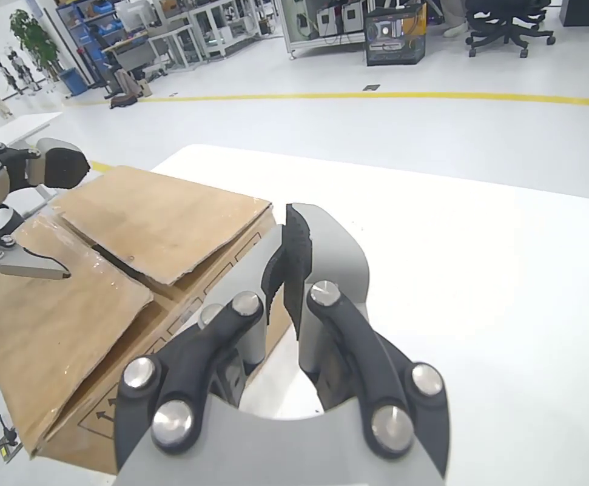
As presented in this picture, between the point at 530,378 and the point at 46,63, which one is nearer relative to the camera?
the point at 530,378

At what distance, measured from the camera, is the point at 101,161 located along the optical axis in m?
2.653

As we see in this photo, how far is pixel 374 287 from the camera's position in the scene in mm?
370

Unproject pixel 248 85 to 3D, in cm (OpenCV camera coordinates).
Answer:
(-53.0, -175.5, 313.3)

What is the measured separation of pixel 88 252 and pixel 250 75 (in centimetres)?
373.9

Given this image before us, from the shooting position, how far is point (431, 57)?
2.502 m

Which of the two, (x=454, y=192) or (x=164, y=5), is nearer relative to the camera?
(x=454, y=192)

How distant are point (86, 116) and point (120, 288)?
16.897ft

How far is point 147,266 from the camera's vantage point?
0.786 feet

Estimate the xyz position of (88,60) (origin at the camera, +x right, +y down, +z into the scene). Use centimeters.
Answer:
(-364.6, -319.9, 471.9)

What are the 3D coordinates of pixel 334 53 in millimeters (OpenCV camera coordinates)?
(454, -2208, 3221)

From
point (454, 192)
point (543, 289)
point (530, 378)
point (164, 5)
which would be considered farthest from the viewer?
point (164, 5)

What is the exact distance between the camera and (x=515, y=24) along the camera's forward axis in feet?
7.269

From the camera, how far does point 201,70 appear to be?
420.5 centimetres

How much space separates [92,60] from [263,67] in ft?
11.088

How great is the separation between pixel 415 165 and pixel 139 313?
1.582 meters

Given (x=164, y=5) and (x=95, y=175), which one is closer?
(x=95, y=175)

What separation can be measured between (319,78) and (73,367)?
3.128m

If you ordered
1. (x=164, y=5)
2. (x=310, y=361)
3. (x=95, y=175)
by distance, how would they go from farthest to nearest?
(x=164, y=5)
(x=95, y=175)
(x=310, y=361)

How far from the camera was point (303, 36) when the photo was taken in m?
3.304

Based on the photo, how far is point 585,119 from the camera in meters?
1.447

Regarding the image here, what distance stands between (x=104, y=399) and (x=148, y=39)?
5830mm

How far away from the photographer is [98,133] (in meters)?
3.261
